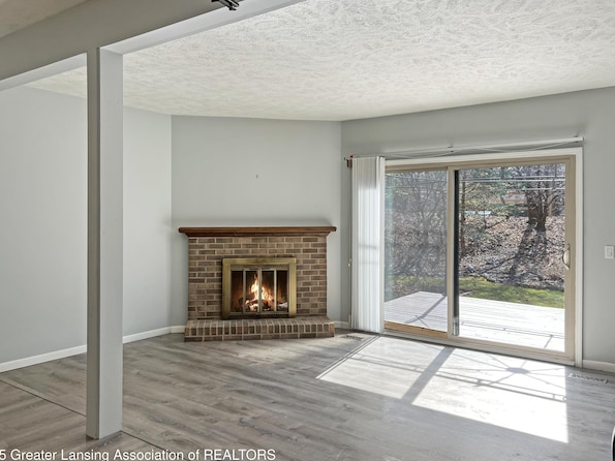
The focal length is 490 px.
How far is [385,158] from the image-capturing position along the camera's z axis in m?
5.75

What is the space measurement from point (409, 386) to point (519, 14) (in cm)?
280

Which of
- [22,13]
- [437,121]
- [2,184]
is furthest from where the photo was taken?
[437,121]

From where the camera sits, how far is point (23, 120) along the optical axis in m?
4.48

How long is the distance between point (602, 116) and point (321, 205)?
10.00ft

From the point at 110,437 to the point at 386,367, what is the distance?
8.02 feet

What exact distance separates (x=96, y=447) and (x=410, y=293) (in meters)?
3.77

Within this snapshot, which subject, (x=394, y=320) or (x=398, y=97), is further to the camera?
(x=394, y=320)

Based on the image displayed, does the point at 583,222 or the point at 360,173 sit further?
the point at 360,173

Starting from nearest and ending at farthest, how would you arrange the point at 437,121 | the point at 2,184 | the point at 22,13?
the point at 22,13, the point at 2,184, the point at 437,121

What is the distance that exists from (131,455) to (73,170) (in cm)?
312

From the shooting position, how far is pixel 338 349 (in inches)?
199

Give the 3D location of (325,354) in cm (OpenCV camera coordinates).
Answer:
(18, 123, 489)

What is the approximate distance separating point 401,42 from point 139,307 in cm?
393

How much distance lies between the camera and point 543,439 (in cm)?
305

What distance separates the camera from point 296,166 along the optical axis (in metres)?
5.99

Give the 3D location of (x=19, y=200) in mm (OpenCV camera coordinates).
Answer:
(-2642, -280, 4474)

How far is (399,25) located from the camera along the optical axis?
3.08 meters

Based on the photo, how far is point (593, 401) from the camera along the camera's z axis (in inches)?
145

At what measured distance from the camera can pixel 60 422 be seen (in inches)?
125

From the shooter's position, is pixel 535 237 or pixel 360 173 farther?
pixel 360 173

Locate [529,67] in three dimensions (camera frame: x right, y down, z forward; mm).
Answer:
(1748, -1281, 3860)

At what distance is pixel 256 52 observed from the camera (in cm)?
360
